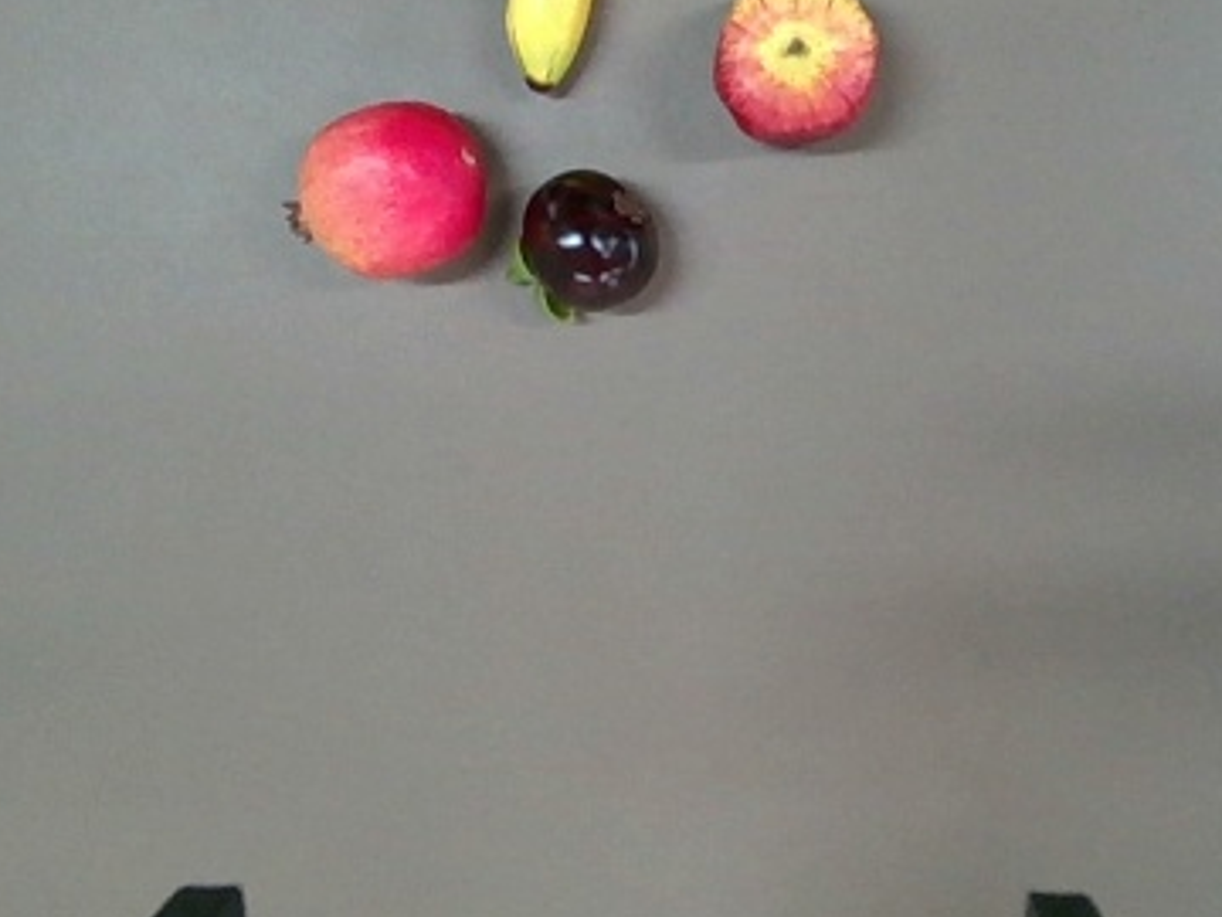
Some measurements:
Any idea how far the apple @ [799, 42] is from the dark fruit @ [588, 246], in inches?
5
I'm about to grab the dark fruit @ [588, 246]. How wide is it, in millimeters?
57
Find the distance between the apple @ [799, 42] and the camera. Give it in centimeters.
53
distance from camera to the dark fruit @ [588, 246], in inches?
22
